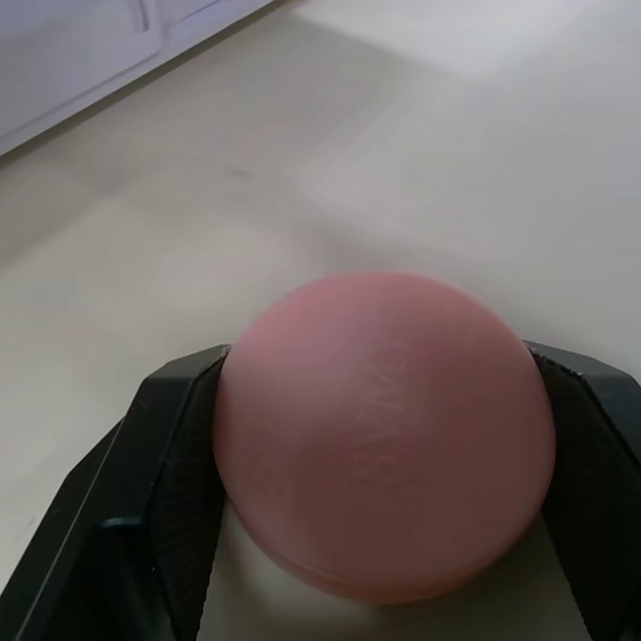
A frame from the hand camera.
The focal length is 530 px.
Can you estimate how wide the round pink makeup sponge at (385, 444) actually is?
5.0 centimeters.
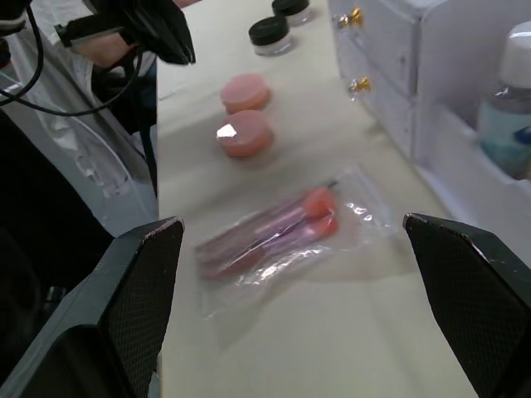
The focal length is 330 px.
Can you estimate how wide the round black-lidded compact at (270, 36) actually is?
4.9 centimeters.
